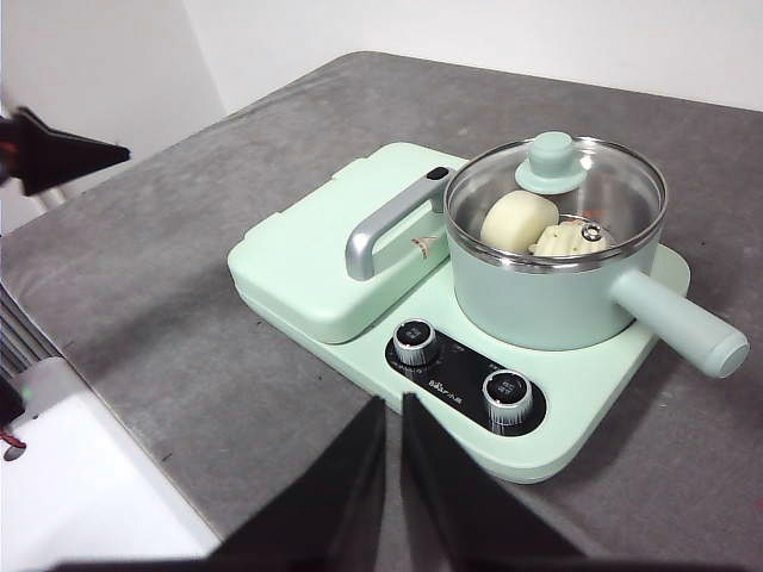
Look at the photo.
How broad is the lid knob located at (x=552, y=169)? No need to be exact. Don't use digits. Forty-three millimetres.
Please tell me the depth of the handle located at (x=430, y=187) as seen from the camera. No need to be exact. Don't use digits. Four hundred sixty-five millimetres.
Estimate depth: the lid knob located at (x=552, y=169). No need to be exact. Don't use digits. Three hundred seventy millimetres.
